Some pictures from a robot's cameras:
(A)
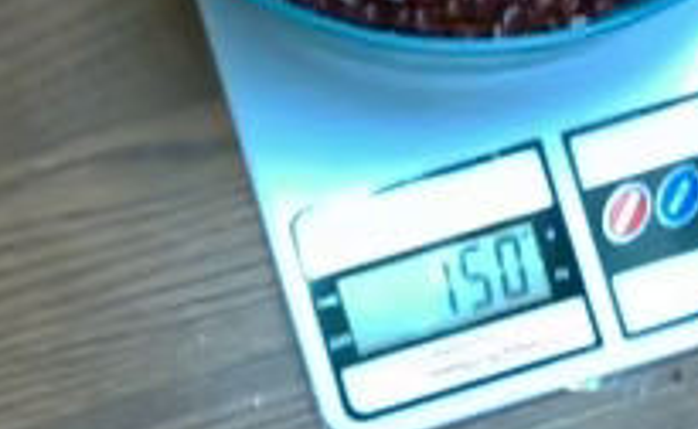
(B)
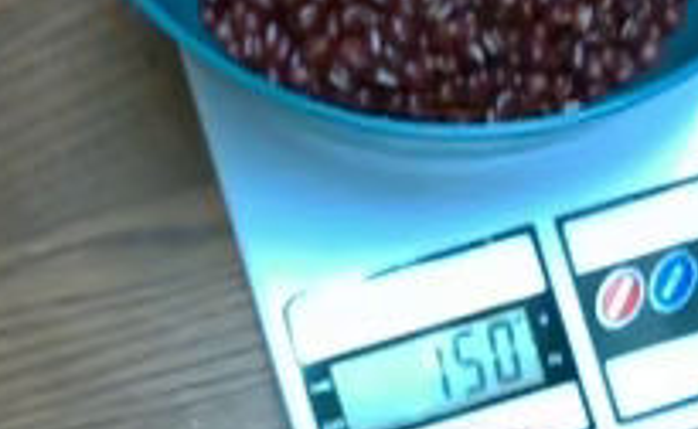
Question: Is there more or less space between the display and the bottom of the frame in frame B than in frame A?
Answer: less

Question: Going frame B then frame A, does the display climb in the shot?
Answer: yes

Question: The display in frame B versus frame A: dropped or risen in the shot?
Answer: dropped

